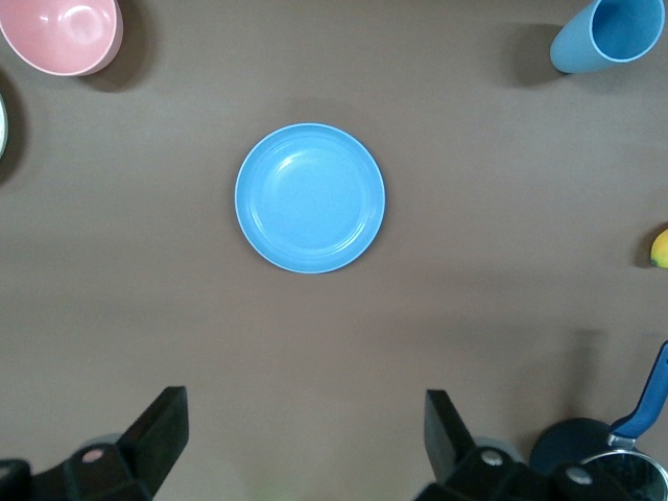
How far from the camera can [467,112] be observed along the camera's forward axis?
0.536 m

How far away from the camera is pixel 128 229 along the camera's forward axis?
22.14 inches

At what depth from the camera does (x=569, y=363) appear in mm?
609

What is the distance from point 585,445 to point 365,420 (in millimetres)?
315

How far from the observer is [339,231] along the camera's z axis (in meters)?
0.559

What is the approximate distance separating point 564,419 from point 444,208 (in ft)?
1.280

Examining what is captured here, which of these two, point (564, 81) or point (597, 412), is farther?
point (597, 412)

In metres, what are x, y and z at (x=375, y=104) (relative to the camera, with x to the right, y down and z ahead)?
(0.051, -0.195, 0.534)

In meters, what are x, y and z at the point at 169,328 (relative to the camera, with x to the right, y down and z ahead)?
(-0.246, 0.112, 0.592)

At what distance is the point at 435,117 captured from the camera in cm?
53.7

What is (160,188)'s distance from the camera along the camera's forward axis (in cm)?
55.2

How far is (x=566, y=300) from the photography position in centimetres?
58.9

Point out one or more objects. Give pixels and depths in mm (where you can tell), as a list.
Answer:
- lidded pan (595,459)
- blue plate (309,197): 551 mm

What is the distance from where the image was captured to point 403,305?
1.929ft

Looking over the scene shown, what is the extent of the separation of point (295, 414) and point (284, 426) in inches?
1.07

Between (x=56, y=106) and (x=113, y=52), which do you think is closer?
(x=113, y=52)

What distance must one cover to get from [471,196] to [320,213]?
0.209m

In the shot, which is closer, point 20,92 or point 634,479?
point 20,92
